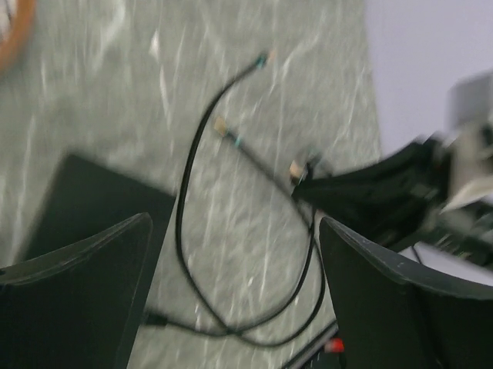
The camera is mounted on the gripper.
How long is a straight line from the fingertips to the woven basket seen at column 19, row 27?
roughly 20.1 cm
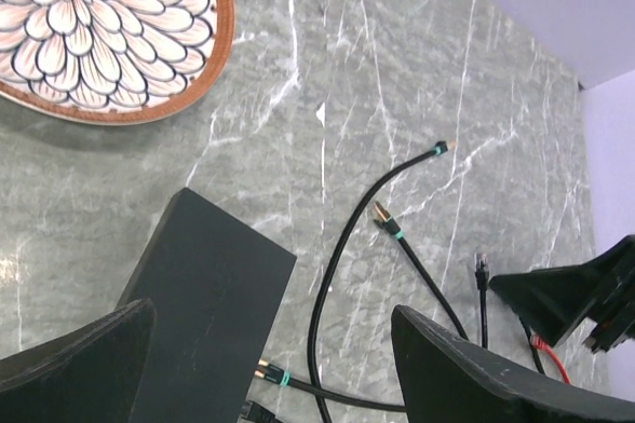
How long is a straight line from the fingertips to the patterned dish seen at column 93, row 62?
roughly 22.6 cm
